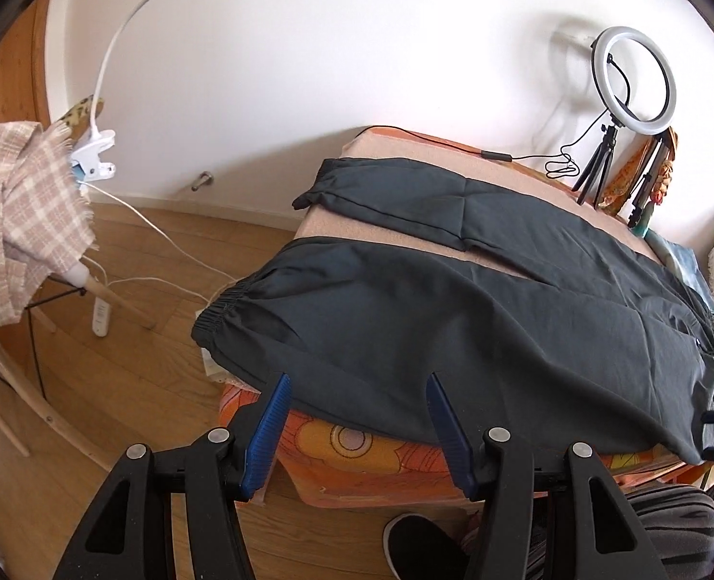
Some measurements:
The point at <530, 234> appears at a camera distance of 12.8 inches.
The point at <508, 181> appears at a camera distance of 18.0 inches.
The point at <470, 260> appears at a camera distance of 10.7 inches.
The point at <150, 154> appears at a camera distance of 28.4 inches.
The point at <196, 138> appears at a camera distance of 26.6 inches.
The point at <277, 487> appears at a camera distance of 15.7 inches.
